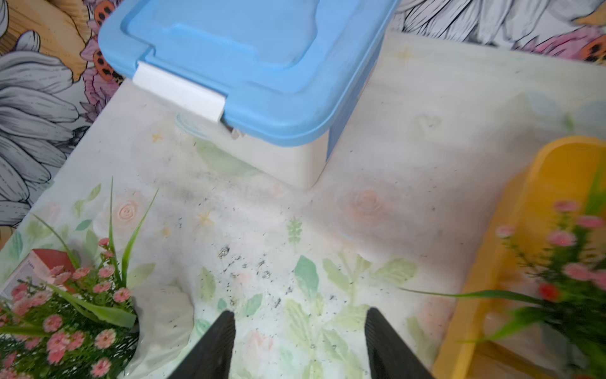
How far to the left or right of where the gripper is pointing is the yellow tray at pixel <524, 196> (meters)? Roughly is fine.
0.22 meters to the right
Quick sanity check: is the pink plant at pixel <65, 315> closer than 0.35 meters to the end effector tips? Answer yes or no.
Yes
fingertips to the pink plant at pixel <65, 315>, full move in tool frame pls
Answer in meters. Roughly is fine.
0.18 meters to the left; 0.06 meters down; 0.04 meters forward
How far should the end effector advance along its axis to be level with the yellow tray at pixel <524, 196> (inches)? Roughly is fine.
Approximately 5 inches
